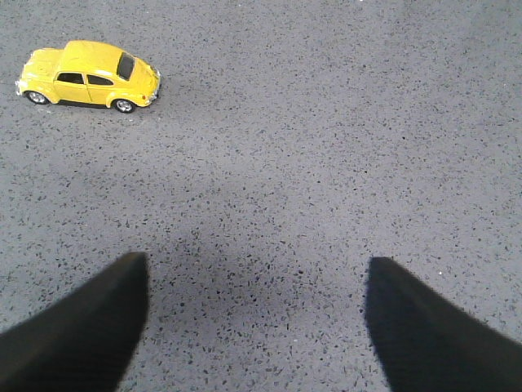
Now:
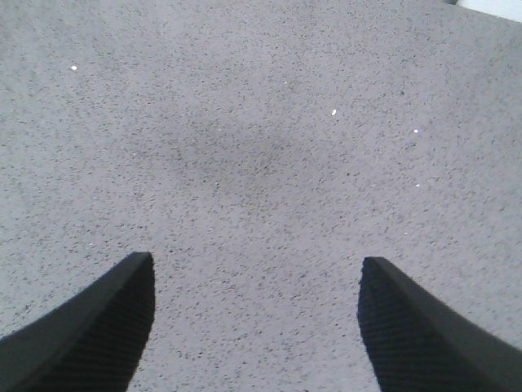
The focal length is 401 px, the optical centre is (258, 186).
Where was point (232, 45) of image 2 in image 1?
out of view
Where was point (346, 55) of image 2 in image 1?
out of view
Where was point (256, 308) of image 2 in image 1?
[212, 167]
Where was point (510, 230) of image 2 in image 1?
[482, 69]
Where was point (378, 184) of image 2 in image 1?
[332, 44]
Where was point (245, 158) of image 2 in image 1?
[180, 33]
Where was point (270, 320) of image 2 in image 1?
[231, 177]
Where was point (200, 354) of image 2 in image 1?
[147, 221]
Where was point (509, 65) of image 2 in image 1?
out of view
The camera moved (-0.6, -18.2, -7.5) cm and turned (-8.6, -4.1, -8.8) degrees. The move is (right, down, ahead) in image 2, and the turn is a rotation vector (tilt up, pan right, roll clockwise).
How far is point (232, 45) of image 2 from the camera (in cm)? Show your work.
Match in image 1: out of view, so can't triangulate
Estimated depth ≈ 50.0 cm
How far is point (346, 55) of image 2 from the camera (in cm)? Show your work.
Match in image 1: out of view, so can't triangulate
Estimated depth ≈ 50.8 cm
